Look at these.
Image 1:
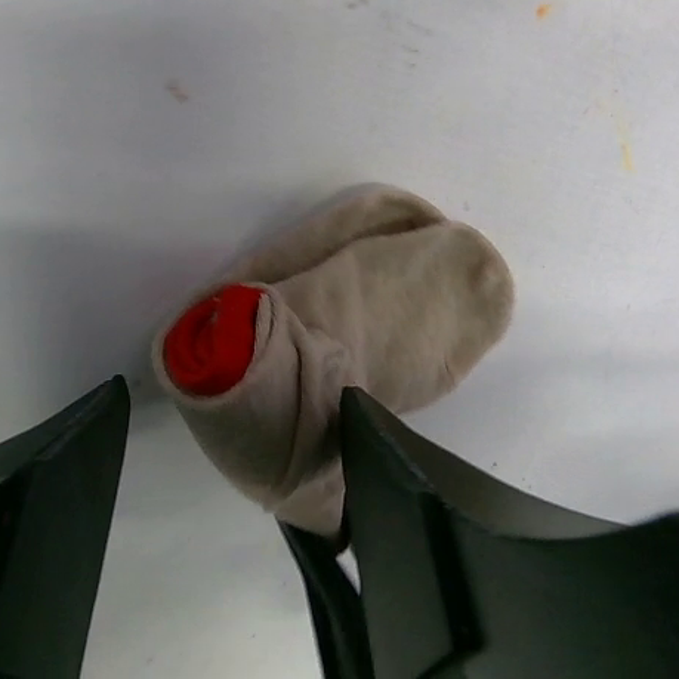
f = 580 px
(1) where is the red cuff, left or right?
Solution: left
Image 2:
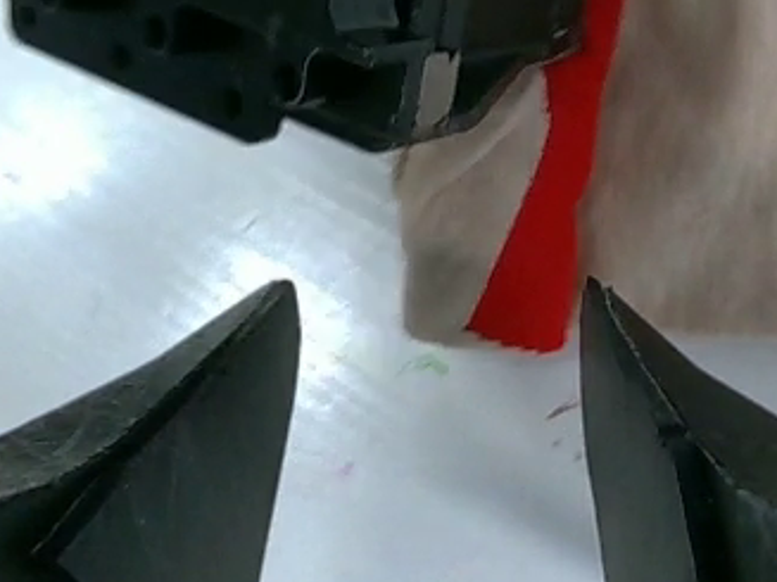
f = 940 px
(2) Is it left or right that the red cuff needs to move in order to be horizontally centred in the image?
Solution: left
